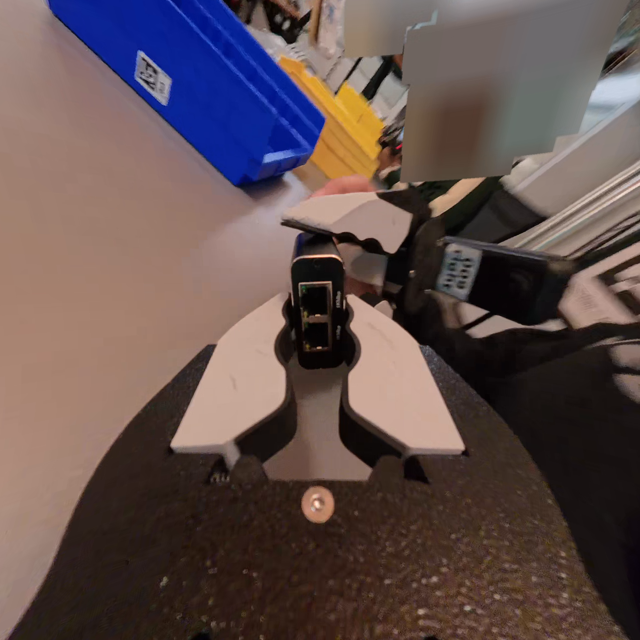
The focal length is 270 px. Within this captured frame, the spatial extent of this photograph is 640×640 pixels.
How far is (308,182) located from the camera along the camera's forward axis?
0.536 m

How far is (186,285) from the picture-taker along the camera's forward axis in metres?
0.224

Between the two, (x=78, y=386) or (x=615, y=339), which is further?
(x=615, y=339)

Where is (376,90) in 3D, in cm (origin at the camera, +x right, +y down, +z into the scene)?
(47.7, -195.0, 228.1)

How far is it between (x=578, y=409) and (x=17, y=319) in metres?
0.433

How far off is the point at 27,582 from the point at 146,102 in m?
0.437

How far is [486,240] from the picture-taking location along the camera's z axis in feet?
3.386

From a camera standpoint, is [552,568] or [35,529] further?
[35,529]

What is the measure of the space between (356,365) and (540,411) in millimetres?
299

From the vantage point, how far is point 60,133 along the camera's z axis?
224 millimetres

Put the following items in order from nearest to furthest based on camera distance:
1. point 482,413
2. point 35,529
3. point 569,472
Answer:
1. point 482,413
2. point 35,529
3. point 569,472

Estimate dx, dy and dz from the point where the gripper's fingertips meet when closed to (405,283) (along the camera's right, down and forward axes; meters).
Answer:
(0.063, -0.016, 0.052)

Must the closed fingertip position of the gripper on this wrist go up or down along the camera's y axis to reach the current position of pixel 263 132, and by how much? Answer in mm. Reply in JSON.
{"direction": "up", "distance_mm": 196}

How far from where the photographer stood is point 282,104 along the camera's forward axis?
17.46 inches

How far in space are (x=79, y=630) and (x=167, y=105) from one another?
43.2 centimetres

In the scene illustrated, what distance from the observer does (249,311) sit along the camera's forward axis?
0.255m

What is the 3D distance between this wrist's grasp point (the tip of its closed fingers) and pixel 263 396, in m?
0.077

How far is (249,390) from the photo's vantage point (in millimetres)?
76

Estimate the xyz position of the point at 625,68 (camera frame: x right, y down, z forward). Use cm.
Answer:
(347.2, -285.8, 305.5)

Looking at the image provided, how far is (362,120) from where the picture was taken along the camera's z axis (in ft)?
4.206

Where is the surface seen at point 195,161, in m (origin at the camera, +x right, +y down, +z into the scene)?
(-0.151, -0.192, 0.324)

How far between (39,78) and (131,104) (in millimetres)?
80

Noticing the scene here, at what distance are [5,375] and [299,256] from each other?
15.6 cm

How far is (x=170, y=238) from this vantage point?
0.240 m

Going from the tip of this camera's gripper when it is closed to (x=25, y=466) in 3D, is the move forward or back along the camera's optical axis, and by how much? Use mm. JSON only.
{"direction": "back", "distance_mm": 24}

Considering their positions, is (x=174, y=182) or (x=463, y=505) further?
(x=174, y=182)

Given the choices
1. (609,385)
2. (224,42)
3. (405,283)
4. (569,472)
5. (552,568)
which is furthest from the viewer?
(224,42)
